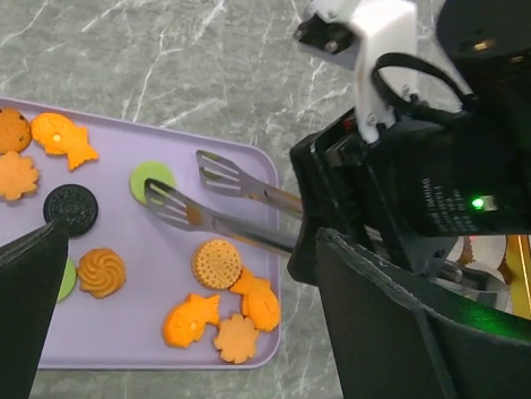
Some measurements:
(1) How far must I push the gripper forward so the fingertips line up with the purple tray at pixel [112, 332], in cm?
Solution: It's 5.7 centimeters.
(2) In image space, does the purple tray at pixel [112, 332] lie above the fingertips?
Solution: No.
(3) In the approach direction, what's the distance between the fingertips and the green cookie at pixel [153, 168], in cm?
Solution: I'd say 20.0 centimeters.
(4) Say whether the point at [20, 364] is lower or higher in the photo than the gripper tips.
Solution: The point at [20, 364] is lower in the photo.
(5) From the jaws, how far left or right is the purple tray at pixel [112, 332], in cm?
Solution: 7.5 centimeters left to line up with the purple tray at pixel [112, 332].
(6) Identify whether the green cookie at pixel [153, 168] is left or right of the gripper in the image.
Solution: That's left.
